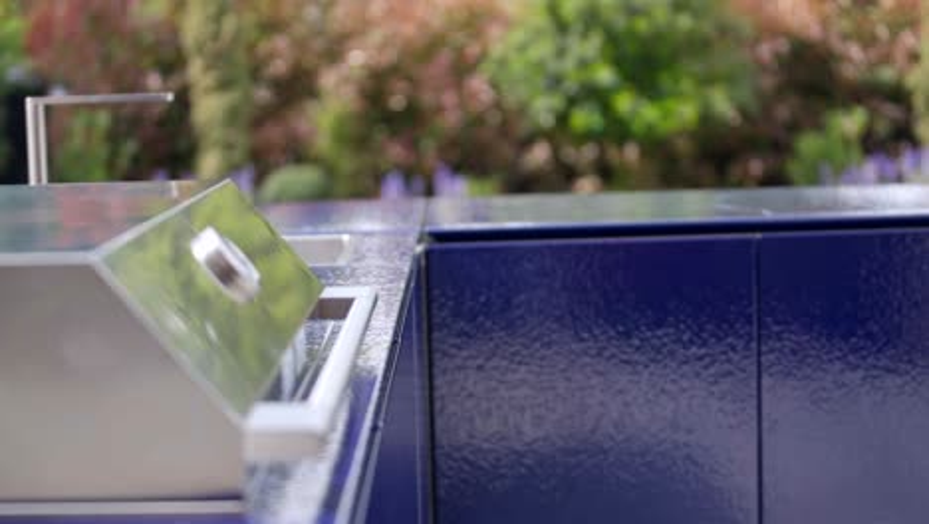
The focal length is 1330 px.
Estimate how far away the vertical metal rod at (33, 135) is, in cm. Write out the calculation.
Opposite edges: (30, 96), (34, 185)
Physical size ≈ 15.4 cm
Size in the image = sqrt((34 - 30)^2 + (185 - 96)^2) = 89 px
Depth = focal length * physical size / size in the image = 1330 * 15.4 / 89 = 230.1 cm
